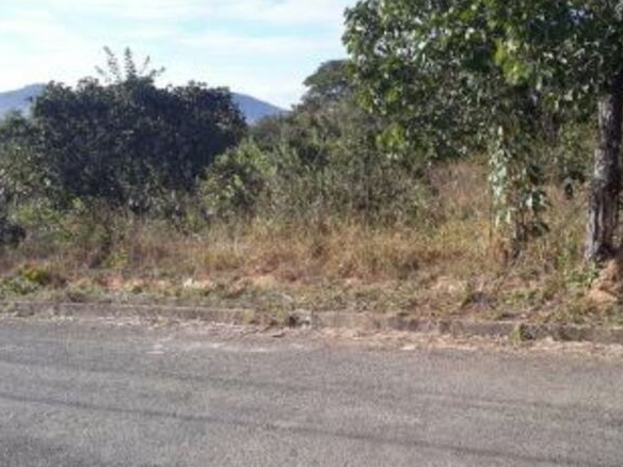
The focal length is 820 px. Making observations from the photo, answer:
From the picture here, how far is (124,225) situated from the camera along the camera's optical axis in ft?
35.5

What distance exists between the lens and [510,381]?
207 inches

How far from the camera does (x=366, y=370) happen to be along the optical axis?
570 centimetres

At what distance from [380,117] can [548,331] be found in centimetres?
273

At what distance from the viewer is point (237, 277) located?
893 centimetres

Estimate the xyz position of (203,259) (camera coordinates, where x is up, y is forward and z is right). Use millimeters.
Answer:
(-297, 9473, -1234)

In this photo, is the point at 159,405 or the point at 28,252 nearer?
the point at 159,405

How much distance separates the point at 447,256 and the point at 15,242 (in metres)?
6.49

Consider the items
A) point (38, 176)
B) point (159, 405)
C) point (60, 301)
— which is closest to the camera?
point (159, 405)

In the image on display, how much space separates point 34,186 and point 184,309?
7.74m

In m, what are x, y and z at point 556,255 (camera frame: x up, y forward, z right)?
(-0.20, 7.49, 2.27)

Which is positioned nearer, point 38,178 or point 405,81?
point 405,81

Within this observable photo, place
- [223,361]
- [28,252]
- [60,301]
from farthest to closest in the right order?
1. [28,252]
2. [60,301]
3. [223,361]

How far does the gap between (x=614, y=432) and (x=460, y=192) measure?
220 inches

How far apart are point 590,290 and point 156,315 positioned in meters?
4.00

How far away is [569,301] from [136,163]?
9830 mm

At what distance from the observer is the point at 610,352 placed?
18.9 feet

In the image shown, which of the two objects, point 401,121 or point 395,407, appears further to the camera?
point 401,121

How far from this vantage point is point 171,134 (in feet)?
50.8

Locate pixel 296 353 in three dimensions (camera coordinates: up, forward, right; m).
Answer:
(-0.91, 6.28, -0.12)

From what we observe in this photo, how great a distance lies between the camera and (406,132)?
7.30 m

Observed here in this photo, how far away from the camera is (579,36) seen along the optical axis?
558 cm

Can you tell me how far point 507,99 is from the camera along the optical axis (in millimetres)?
6668
